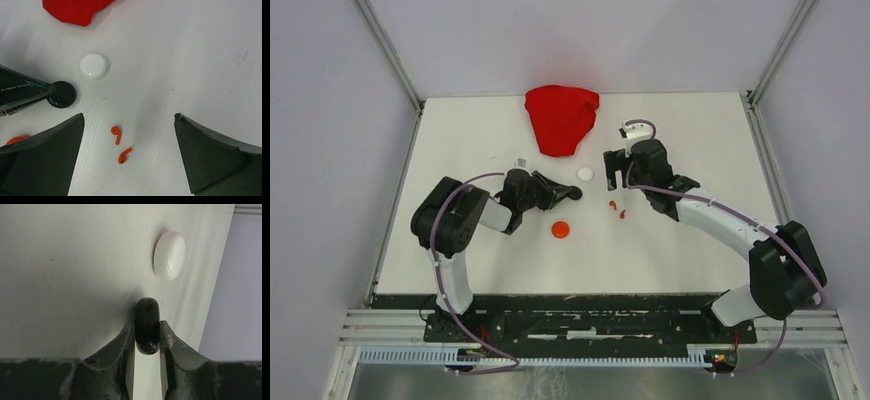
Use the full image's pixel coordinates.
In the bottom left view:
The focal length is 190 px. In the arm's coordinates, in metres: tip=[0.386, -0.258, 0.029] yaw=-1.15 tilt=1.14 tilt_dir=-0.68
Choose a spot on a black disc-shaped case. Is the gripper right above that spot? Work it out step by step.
Black disc-shaped case: pixel (147, 324)
Spot straight below the gripper: (126, 318)
Error right in the picture ≈ -0.010 m (measured parallel to the ground, though from here the point appears right of the landing spot)
Error up in the picture ≈ 0.007 m (measured parallel to the ground, though from here the point appears below the landing spot)
Picture right, in the arm's axes = (cos(yaw), sin(yaw)) = (cos(-1.15), sin(-1.15)) = (0.408, -0.913)
Picture up, in the arm's axes = (-sin(yaw), cos(yaw)) = (0.913, 0.408)
Move = error right × picture right + error up × picture up = -0.010 × (0.408, -0.913) + 0.007 × (0.913, 0.408) = (0.002, 0.012) m
New position = tip + move = (0.386, -0.258) + (0.002, 0.012) = (0.388, -0.246) m
Length of the move = √(0.002² + 0.012²) = 0.012 m
Lined up (within 0.02 m)? 0.012 < 0.02, so yes
